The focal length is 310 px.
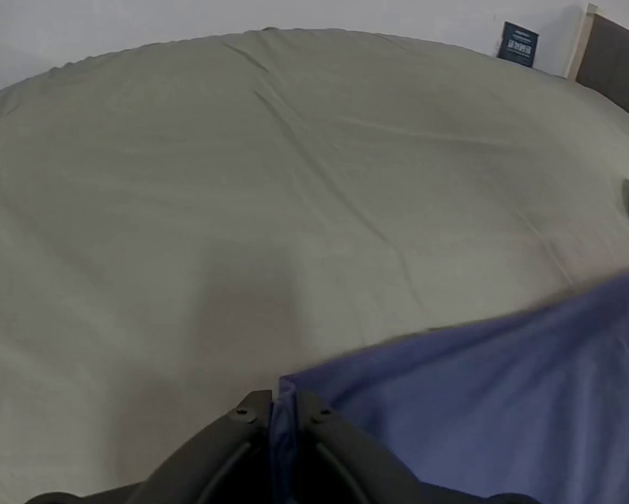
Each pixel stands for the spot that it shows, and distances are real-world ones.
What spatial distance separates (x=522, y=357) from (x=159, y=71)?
0.509 meters

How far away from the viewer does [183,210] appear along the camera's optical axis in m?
0.173

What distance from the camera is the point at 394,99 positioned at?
1.017 feet

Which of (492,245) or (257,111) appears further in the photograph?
(257,111)

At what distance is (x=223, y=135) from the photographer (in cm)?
23.3

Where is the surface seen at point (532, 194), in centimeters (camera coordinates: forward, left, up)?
(22.0, -18.5, 4.9)

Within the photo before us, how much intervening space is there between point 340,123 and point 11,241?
27.9 cm

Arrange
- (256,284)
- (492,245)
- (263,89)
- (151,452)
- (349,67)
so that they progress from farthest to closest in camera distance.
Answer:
(349,67)
(263,89)
(492,245)
(256,284)
(151,452)

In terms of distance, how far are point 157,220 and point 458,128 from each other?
283mm

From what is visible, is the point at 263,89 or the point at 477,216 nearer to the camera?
the point at 477,216

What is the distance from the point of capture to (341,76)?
34.9cm

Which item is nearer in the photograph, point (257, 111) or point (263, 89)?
point (257, 111)

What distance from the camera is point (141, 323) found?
125 millimetres

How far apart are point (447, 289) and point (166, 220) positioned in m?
0.160

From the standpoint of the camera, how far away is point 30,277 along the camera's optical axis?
130mm

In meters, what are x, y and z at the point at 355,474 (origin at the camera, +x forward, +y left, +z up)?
(0.057, -0.010, -0.049)

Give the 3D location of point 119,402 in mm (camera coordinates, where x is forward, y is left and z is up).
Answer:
(101, 79, -63)

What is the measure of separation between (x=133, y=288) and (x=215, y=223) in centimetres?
5.8

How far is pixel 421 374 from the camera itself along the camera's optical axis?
0.115 m

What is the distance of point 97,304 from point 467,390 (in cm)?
17.5

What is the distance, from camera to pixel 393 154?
0.230 m

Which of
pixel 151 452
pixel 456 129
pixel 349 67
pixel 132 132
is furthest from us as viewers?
pixel 349 67

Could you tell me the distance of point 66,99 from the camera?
0.316 m
